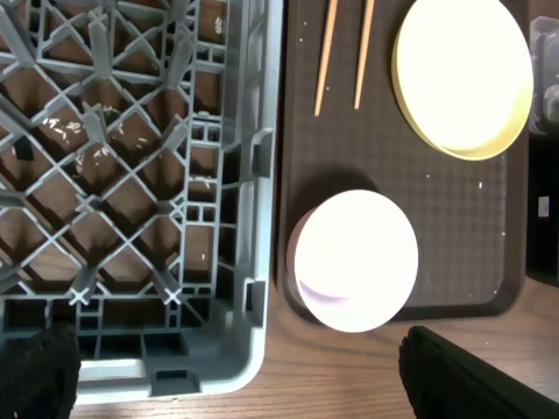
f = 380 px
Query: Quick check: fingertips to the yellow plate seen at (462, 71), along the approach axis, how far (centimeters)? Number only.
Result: 36.6
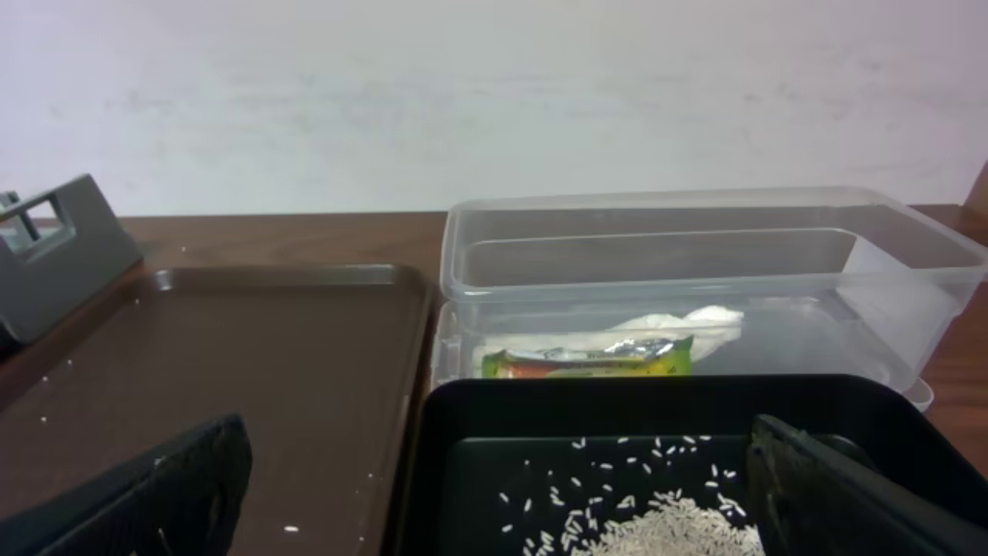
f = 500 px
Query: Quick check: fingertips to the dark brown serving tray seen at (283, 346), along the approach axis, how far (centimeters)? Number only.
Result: 26.2
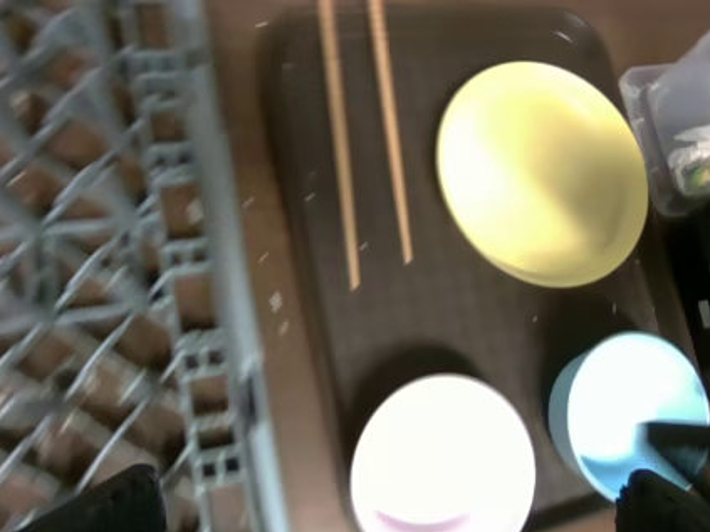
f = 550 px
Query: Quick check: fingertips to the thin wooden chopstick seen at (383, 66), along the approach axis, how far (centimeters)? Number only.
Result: 38.8
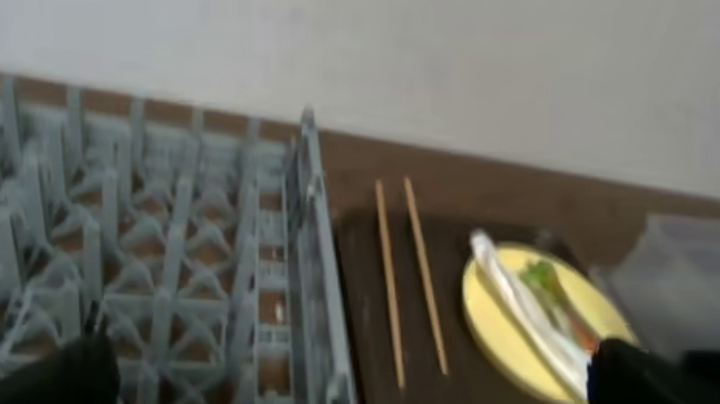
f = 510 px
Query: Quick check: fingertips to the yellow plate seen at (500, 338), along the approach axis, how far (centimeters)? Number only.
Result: 29.6
